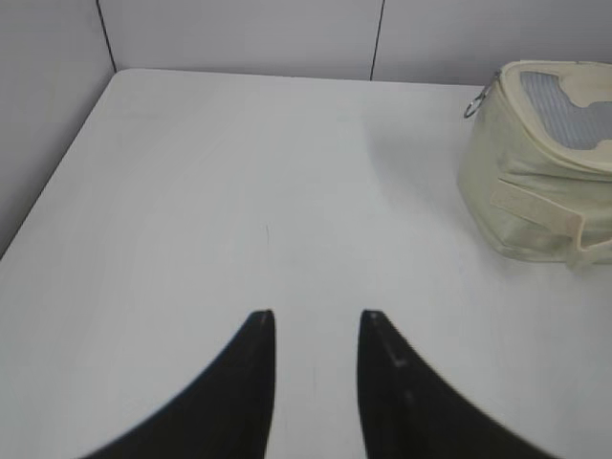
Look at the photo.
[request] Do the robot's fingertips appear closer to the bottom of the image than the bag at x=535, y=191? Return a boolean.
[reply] true
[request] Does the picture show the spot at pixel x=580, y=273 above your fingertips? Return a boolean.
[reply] true
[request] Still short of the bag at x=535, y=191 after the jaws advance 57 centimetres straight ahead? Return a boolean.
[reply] false
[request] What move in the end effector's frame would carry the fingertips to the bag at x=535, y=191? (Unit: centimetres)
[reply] right 20.5 centimetres; down 6.1 centimetres; forward 31.4 centimetres
